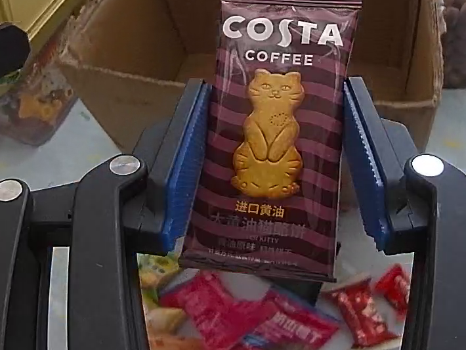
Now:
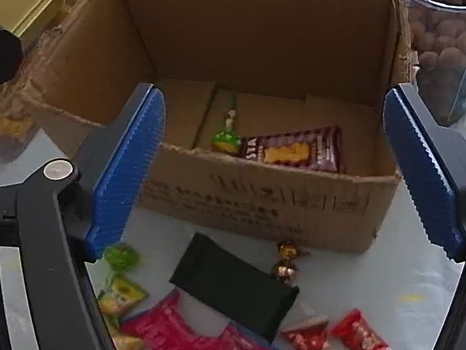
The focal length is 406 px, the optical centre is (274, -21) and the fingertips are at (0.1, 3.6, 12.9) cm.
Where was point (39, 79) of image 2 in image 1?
[76, 45]
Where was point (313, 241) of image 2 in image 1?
[350, 197]
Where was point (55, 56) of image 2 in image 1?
[91, 24]
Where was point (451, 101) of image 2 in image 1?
out of view
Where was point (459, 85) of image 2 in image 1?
out of view
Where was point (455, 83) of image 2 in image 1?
out of view
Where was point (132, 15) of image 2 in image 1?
out of view
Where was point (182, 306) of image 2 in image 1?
[223, 272]
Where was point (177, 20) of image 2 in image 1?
out of view
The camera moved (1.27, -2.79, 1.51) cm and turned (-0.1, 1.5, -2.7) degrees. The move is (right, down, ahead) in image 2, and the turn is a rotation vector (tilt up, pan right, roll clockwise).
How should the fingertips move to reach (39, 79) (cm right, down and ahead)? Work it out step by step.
Same point in image 1: (76, 45)
Lens distortion: too large to triangulate
Depth ≈ 23.0 cm
Right of the camera ≈ -15.5 cm
Down from the camera ≈ 6.6 cm
From the fingertips = (right, down, depth) − fingertips = (-15.5, 6.6, 23.0) − (0.1, 3.6, 12.9) = (-15.6, 3.0, 10.1) cm
Between the fingers? no
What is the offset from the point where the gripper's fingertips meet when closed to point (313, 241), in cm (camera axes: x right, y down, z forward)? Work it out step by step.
Same point in image 1: (350, 197)
Lens distortion: too large to triangulate
Depth ≈ 23.7 cm
Right of the camera ≈ 2.7 cm
Down from the camera ≈ 18.1 cm
From the fingertips = (right, down, depth) − fingertips = (2.7, 18.1, 23.7) − (0.1, 3.6, 12.9) = (2.6, 14.5, 10.8) cm
Between the fingers? no
